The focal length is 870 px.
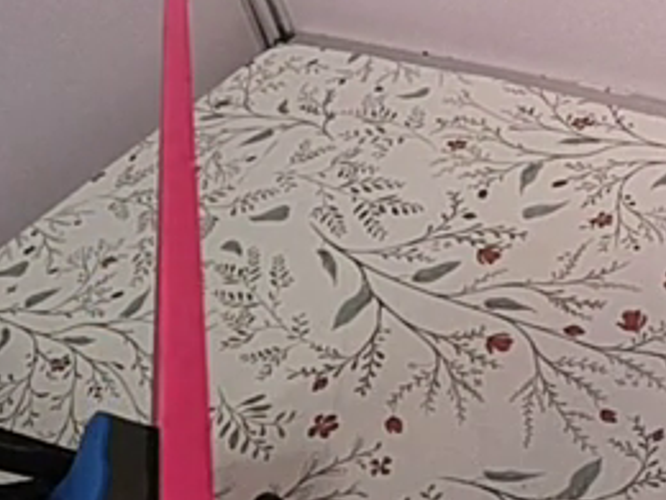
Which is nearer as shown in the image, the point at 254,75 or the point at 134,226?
the point at 134,226

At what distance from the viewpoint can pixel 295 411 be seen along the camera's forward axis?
0.474 meters

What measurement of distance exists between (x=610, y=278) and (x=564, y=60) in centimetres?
23.4

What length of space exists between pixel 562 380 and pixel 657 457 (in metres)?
0.070

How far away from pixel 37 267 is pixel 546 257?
40.0 centimetres

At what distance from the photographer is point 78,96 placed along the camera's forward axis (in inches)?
31.32

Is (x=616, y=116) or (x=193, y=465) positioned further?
(x=616, y=116)

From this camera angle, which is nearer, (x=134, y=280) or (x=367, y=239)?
(x=367, y=239)

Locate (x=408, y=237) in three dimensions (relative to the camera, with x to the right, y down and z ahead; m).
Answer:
(0.049, -0.008, 0.562)

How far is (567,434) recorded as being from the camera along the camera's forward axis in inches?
16.10

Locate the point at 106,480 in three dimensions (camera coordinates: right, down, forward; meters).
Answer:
(-0.057, 0.059, 0.213)

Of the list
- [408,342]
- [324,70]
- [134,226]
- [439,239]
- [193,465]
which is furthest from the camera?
[324,70]

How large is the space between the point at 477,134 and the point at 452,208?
8.8cm

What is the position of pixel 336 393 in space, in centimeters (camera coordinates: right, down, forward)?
(0.3, 7.8, 47.6)

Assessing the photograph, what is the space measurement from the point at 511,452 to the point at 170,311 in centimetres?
32.3

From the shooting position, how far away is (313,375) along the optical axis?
49.2 centimetres

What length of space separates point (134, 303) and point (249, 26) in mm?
423

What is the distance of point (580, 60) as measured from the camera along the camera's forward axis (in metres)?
0.641

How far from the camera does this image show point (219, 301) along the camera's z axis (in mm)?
571

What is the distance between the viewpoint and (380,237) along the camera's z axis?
57.0 cm

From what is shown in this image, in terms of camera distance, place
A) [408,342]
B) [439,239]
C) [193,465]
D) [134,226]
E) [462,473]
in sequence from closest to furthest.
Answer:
[193,465], [462,473], [408,342], [439,239], [134,226]

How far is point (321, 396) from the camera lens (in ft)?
1.567

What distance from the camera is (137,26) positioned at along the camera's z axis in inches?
32.23
